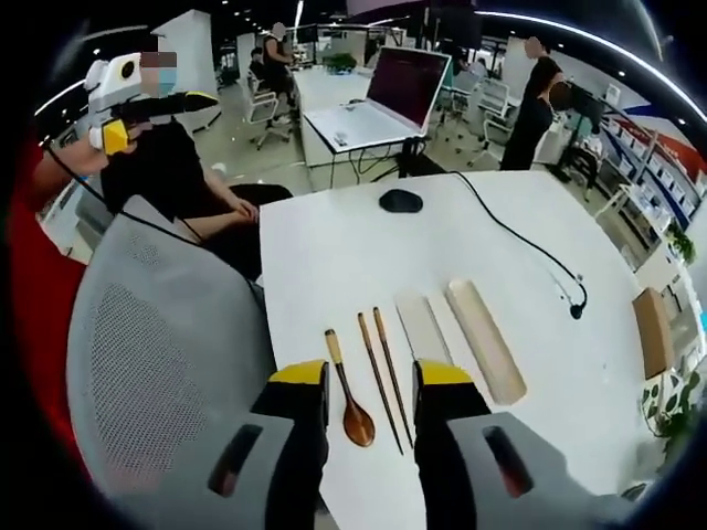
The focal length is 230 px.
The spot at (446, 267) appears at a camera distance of 43.5 centimeters.
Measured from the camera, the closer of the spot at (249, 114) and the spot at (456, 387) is the spot at (456, 387).
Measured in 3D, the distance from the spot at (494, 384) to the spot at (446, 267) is 23.8 centimeters.
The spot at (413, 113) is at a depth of 55.5 centimeters.
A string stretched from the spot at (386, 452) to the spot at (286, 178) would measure 218.5 centimeters.
